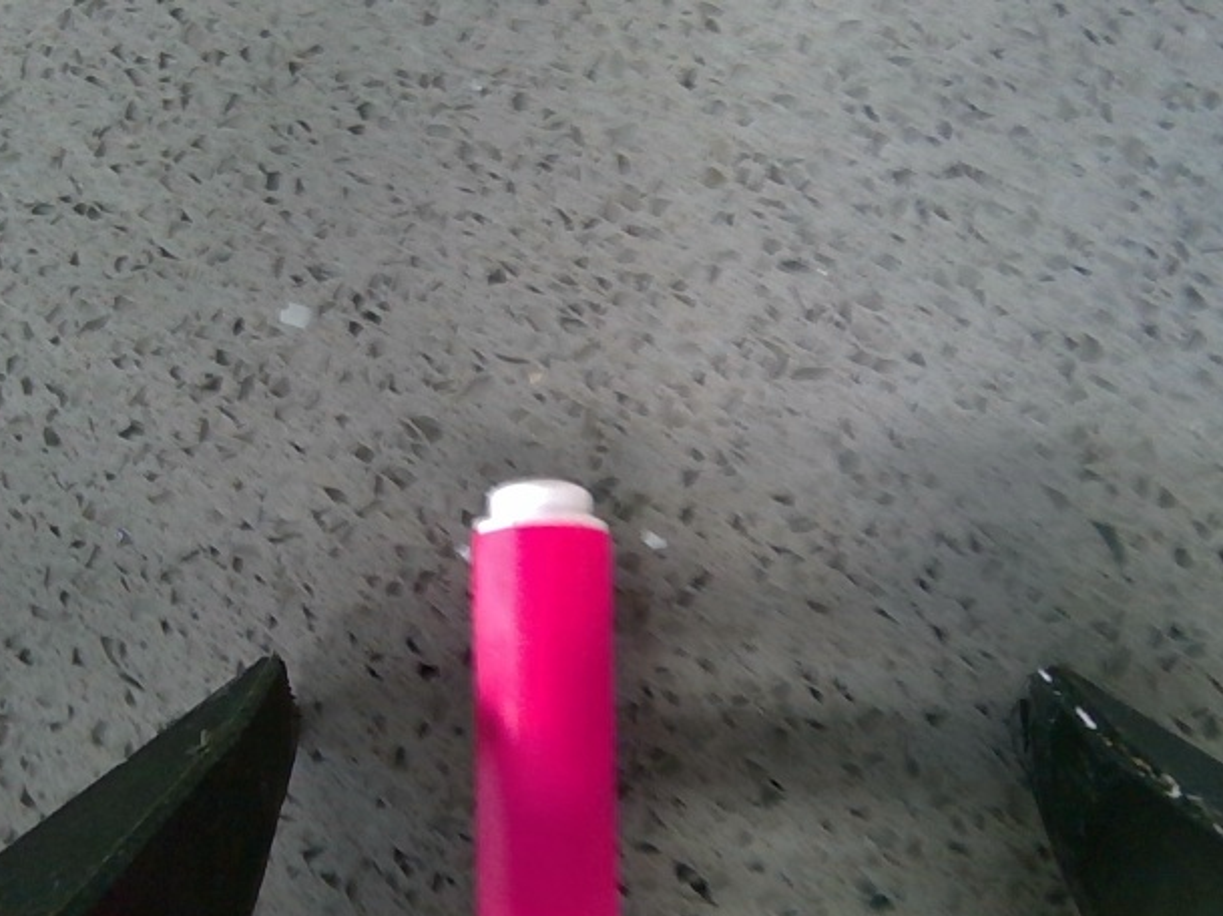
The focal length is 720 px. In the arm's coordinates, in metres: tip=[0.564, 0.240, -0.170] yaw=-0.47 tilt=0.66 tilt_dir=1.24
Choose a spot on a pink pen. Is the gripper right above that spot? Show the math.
Pink pen: pixel (539, 541)
Where the gripper would land: (620, 658)
Offset right in the image ~ -0.009 m
Offset up in the image ~ 0.014 m
Image right, in the arm's axes = (cos(yaw), sin(yaw)) = (cos(-0.47), sin(-0.47)) = (0.892, -0.453)
Image up, in the arm's axes = (-sin(yaw), cos(yaw)) = (0.453, 0.892)
Move = offset right * image right + offset up * image up = -0.009 * (0.892, -0.453) + 0.014 * (0.453, 0.892) = (-0.002, 0.017) m
Goal = tip + move = (0.564, 0.240) + (-0.002, 0.017) = (0.562, 0.257) m
Length of the move = sqrt((-0.002)**2 + 0.017**2) = 0.017 m
Lined up (within 0.02 m)? 0.017 < 0.02, so yes
